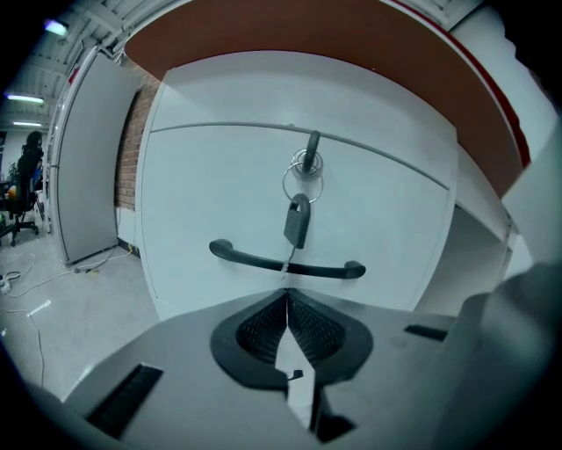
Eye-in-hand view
How far is the spot at (307,106) from me, looking through this camera, in mm? Digits only.
=> 151
please estimate depth for the spot at (190,115)
Answer in mm. Digits only.
=> 160
Please give distance of the spot at (162,228) from the spot at (267,119). Answer in mm. Digits only.
=> 227
